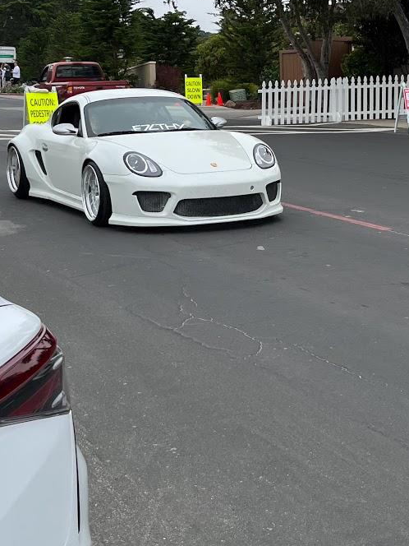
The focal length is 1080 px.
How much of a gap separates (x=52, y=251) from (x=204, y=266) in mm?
1669

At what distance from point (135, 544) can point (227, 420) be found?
4.38ft

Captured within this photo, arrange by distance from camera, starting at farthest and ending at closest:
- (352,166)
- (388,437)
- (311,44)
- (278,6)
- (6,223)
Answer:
(311,44) → (278,6) → (352,166) → (6,223) → (388,437)

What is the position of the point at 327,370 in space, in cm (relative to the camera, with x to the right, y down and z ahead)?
(67, 53, 591)

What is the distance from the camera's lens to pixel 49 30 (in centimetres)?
7297

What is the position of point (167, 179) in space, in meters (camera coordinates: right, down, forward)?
(-0.35, -0.89, 10.36)

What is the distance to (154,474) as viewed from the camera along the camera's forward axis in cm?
456

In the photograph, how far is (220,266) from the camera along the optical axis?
8845mm

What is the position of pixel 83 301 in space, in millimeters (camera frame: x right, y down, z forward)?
(-863, 201, 7757)

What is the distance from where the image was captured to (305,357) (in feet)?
20.2

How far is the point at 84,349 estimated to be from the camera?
6.48 meters

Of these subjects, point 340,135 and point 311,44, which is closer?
point 340,135

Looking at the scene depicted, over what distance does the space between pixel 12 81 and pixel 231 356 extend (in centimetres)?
6640

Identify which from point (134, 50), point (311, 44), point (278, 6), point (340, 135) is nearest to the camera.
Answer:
point (340, 135)

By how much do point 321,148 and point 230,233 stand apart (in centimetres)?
958

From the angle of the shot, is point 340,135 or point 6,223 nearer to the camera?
point 6,223

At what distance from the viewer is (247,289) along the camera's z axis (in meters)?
7.95

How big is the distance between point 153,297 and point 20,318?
530 centimetres

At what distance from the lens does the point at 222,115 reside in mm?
32805

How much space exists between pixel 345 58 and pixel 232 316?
1127 inches

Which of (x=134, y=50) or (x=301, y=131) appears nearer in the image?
(x=301, y=131)

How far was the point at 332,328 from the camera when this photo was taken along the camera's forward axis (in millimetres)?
6756

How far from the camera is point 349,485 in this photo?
4353mm
